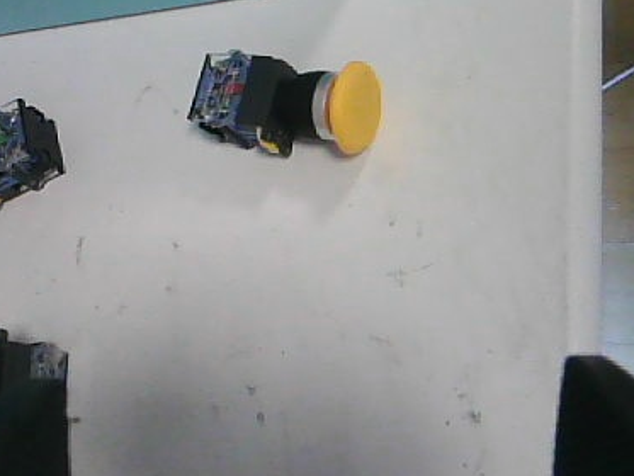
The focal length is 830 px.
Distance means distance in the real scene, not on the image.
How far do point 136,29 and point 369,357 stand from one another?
0.205 metres

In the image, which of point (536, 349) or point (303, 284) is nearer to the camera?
point (536, 349)

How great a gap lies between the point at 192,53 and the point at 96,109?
57 millimetres

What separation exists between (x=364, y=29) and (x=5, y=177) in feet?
0.593

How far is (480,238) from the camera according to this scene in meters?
0.319

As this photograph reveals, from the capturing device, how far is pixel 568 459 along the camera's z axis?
4.02 inches

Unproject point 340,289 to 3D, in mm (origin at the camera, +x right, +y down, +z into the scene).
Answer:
(10, 20, 337)

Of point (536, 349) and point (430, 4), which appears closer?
point (536, 349)

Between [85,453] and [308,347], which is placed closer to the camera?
[308,347]

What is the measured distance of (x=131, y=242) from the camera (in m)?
0.382

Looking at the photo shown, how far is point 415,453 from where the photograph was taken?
0.310m

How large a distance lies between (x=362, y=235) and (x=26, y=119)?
6.79 inches

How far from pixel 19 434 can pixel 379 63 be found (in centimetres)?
28.7

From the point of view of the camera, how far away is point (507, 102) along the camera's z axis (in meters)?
0.327

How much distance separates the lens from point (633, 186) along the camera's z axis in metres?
1.065

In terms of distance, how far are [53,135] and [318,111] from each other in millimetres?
155

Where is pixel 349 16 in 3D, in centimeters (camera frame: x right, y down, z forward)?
(1.4, -10.0, 36.6)

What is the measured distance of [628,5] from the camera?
3.719 ft

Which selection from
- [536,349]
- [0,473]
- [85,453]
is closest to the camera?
[0,473]

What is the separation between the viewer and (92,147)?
1.325ft

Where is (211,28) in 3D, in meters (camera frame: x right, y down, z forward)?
(-0.051, -0.101, 0.395)

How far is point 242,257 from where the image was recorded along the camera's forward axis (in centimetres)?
35.8

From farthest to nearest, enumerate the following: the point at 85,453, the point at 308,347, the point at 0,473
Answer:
the point at 85,453
the point at 308,347
the point at 0,473
